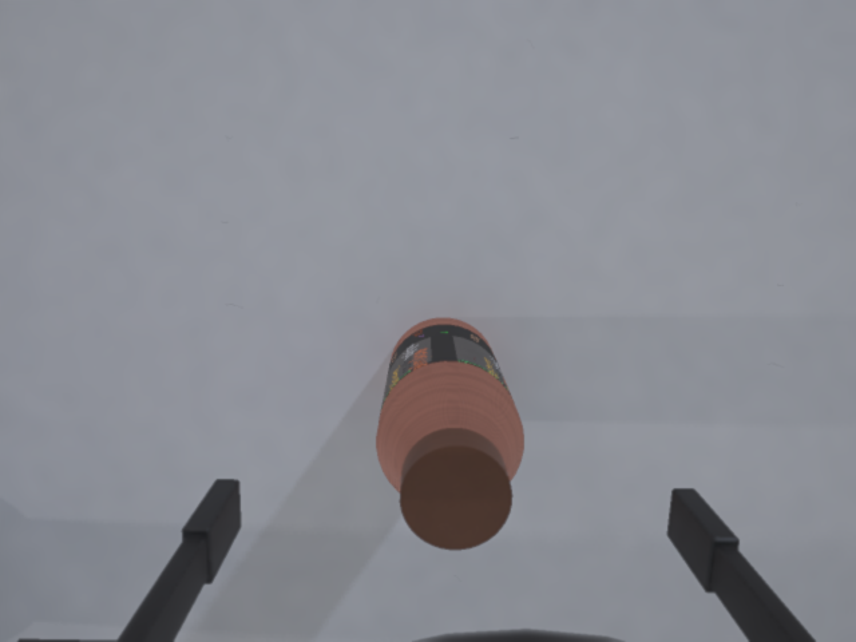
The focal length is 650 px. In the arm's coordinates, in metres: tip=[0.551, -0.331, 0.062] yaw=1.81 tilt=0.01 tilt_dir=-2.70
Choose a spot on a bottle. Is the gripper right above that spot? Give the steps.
Bottle: at (450, 435)
Going straight down, the gripper lands at: (453, 480)
Gap right in the picture ≈ -0.002 m
Gap up in the picture ≈ 0.010 m
Picture right, in the arm's axes = (cos(yaw), sin(yaw)) = (cos(1.81), sin(1.81)) = (-0.237, 0.972)
Picture up, in the arm's axes = (-sin(yaw), cos(yaw)) = (-0.972, -0.237)
Move = gap right × picture right + gap up × picture up = -0.002 × (-0.237, 0.972) + 0.010 × (-0.972, -0.237) = (-0.009, -0.004) m
Target = tip + move = (0.551, -0.331) + (-0.009, -0.004) = (0.542, -0.335) m
Length of the move = √((-0.009)² + (-0.004)²) = 0.010 m
Lined up (within 0.02 m)? 0.010 < 0.02, so yes
